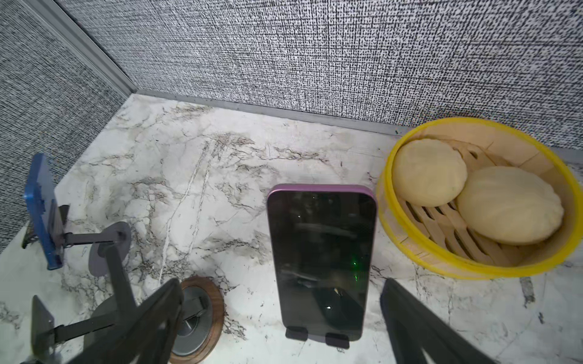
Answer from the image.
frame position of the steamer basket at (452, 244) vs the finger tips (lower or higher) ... higher
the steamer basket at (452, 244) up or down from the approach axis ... down
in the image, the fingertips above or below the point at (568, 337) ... above
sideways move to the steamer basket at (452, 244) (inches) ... right by 7.1
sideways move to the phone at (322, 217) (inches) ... right by 1.0
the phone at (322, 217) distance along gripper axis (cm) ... 4.5
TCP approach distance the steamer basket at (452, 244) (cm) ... 10.5
